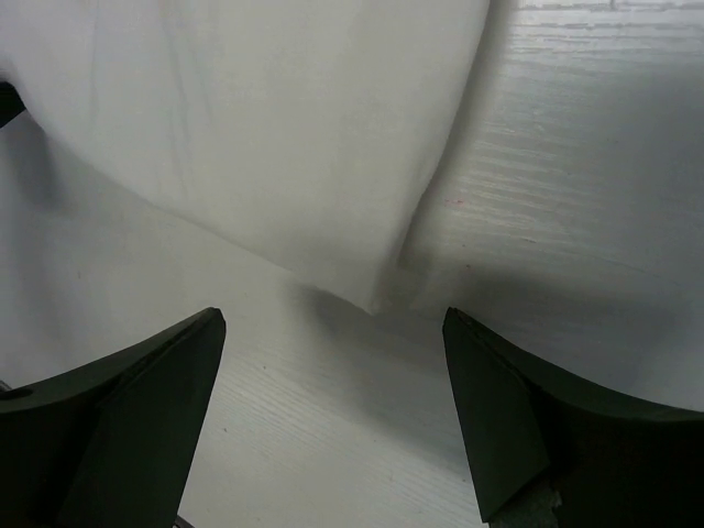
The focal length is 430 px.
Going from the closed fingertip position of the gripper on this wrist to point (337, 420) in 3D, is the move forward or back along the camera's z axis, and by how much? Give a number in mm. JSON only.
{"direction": "forward", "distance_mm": 48}

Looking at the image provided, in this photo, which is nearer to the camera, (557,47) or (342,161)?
(557,47)

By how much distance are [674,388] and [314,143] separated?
0.13m

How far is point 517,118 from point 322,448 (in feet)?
0.56

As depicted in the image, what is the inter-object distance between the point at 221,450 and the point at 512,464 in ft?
0.73

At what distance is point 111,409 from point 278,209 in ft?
0.34

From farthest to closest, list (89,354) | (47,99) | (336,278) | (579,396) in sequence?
(89,354) > (47,99) > (336,278) > (579,396)

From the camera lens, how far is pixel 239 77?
156mm

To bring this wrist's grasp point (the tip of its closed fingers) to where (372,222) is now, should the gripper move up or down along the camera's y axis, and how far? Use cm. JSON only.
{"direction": "up", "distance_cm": 3.3}

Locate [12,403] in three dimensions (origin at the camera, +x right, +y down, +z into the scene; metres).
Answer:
(-0.054, 0.021, 0.067)

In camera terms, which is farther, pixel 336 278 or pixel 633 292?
pixel 336 278

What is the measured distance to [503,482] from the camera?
0.09 meters

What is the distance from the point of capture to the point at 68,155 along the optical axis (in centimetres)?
23.5

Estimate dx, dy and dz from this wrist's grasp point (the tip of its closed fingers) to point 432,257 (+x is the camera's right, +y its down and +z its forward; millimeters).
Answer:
(33, -21, -7)

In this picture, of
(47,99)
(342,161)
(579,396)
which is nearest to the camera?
(579,396)

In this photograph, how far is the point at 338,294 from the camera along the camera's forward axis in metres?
0.17

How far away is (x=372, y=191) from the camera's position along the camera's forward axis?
0.477 ft

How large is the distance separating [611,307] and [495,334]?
0.03 m

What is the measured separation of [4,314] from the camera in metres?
0.39

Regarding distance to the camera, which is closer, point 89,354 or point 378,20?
point 378,20

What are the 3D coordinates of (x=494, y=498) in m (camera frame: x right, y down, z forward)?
(0.033, 0.052, 0.098)

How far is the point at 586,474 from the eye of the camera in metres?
0.06

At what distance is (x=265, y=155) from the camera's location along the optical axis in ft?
0.54

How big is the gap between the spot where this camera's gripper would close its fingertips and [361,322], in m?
0.02

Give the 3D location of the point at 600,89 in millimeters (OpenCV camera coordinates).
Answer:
(60, -44, 103)

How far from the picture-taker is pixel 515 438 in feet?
0.28

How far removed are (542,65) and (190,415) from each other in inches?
5.13
